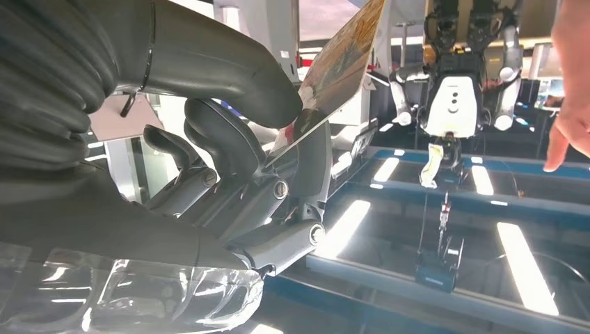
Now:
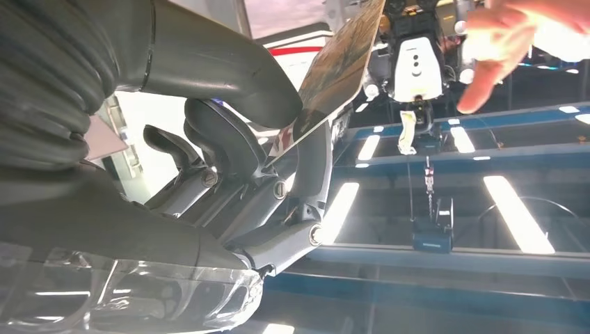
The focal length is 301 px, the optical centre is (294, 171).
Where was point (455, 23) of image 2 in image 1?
[501, 68]
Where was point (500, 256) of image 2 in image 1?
[501, 307]
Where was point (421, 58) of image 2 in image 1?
[461, 96]
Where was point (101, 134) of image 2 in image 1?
[143, 114]
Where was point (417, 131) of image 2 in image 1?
[441, 166]
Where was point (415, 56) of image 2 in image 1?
[454, 93]
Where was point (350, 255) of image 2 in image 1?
[350, 273]
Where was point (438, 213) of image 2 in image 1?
[447, 251]
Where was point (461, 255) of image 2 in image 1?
[462, 297]
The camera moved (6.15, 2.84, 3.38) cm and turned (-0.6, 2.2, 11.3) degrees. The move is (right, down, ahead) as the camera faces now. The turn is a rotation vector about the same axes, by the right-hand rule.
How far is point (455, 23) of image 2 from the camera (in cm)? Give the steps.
Same point in image 1: (501, 68)
Lens distortion: small
With the camera's turn undone = (501, 68) rotated by (0.6, -2.2, -11.3) degrees = (462, 30)
Disparity in x = 462 − 455 = 7 px, too small to triangulate
Depth ≈ 182.7 cm
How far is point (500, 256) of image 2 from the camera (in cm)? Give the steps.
Same point in image 1: (501, 307)
Lens distortion: small
With the camera's turn undone = (501, 307) rotated by (0.6, -2.2, -11.3) degrees = (505, 259)
Disparity in x = 505 − 500 = 5 px, too small to triangulate
Depth ≈ 208.1 cm
